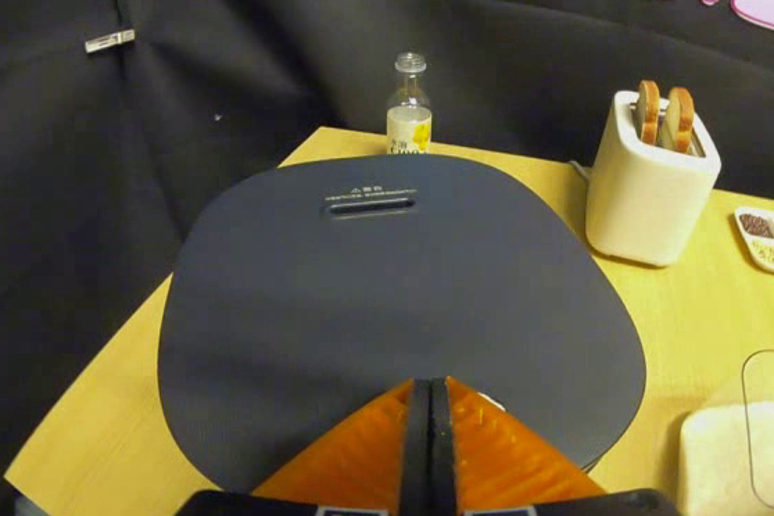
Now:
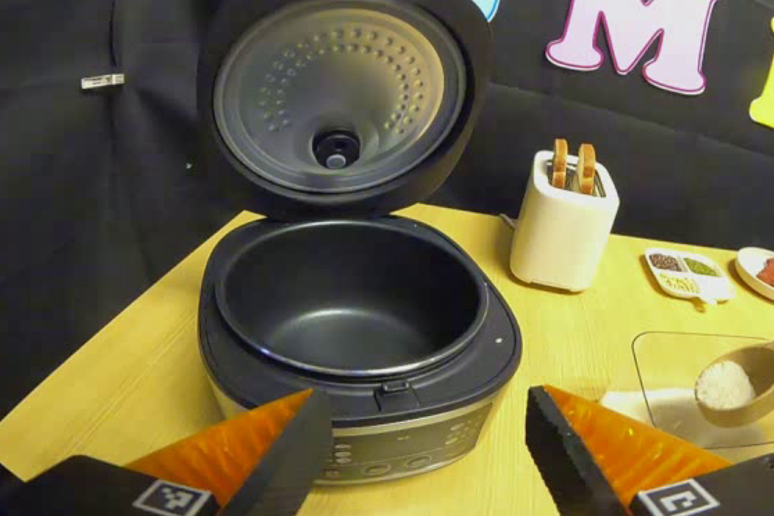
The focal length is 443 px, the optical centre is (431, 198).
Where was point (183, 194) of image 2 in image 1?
[213, 150]
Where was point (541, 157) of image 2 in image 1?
[622, 99]
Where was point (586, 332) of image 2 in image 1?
[674, 319]
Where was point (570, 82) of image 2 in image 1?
[649, 11]
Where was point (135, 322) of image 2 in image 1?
[150, 325]
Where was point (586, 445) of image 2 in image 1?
on the gripper
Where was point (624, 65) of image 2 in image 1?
out of view
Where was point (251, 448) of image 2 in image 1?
on the gripper
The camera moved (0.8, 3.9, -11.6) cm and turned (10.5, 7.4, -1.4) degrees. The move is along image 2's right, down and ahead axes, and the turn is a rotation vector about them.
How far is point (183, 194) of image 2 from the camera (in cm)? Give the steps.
Match in image 1: (213, 150)
Lens distortion: too large to triangulate
Depth: about 92.7 cm
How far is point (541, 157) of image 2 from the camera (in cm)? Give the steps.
Match in image 1: (622, 99)
Lens distortion: too large to triangulate
Depth: about 71.6 cm
